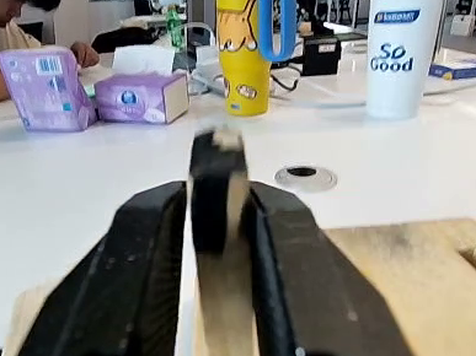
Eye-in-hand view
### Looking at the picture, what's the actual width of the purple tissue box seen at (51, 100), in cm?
10.0 cm

